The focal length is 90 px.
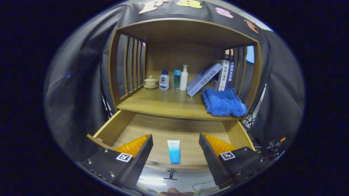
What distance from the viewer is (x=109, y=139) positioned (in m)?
0.23

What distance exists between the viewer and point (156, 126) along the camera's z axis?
393 millimetres

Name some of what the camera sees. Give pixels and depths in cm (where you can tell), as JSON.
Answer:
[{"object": "dark handle", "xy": [171, 175]}, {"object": "small lidded cup", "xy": [150, 81], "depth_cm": 51.3}, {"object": "folded blue towel", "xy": [223, 102], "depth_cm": 30.5}, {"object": "countertop", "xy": [163, 104], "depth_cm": 36.8}]

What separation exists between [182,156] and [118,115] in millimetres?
307

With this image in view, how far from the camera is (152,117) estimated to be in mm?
455

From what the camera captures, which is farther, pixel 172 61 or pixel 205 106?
pixel 172 61

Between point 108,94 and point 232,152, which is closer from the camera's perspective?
point 232,152

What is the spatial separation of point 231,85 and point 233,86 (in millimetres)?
23

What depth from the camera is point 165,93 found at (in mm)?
505

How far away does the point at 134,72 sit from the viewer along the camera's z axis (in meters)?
0.43

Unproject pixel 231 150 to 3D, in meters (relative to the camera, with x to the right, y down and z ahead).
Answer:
(0.067, 0.068, 0.077)

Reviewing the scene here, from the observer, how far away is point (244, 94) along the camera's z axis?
0.64 metres

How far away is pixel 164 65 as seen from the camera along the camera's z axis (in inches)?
21.96

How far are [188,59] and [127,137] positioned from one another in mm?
612

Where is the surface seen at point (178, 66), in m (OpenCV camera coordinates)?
(0.012, -0.268, 0.558)

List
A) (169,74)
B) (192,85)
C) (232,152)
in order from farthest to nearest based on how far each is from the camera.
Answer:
(169,74) > (192,85) > (232,152)

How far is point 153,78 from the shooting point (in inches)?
23.79

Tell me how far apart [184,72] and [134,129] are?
0.46 metres
